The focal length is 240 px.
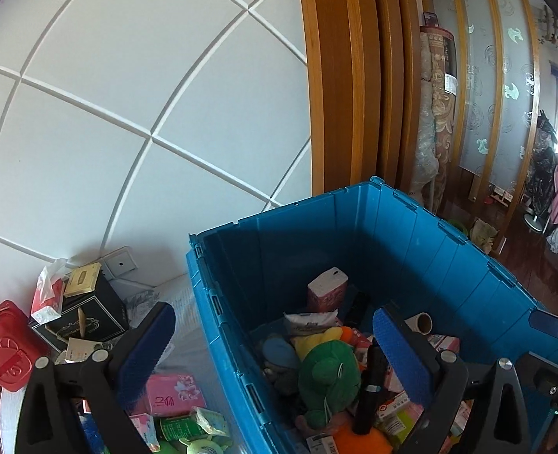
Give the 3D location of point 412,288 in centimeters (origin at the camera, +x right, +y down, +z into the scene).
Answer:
(28.2, 12.7, 43.9)

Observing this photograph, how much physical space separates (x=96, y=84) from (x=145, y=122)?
167mm

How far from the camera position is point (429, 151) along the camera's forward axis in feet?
2.769

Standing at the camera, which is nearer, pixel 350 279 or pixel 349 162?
pixel 350 279

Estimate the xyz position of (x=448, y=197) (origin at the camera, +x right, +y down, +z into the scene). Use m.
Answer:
(1.040, -0.191, 1.197)

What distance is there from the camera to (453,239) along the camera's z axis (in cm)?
32.9

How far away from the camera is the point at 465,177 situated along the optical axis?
83.06 inches

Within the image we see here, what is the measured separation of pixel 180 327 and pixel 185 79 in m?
0.628

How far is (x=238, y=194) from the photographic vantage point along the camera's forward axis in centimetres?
70.5

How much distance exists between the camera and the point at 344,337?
39.1 centimetres

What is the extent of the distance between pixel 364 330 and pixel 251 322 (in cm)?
27.0

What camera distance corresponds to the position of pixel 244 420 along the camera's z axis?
0.541ft

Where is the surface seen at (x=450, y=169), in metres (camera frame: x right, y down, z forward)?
(0.988, -0.338, 1.095)

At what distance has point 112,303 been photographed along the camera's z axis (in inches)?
20.64

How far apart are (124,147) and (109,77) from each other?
7.21 inches

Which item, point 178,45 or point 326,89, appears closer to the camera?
point 178,45

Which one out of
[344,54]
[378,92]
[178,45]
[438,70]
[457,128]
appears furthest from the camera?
[457,128]

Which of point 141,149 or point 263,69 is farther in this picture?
point 263,69

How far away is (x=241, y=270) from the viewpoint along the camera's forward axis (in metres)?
0.447

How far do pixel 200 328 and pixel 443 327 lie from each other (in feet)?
1.864

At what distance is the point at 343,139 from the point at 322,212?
0.321m

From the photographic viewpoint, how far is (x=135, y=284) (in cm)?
63.4

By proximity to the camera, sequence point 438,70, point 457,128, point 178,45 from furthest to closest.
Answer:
point 457,128 → point 438,70 → point 178,45
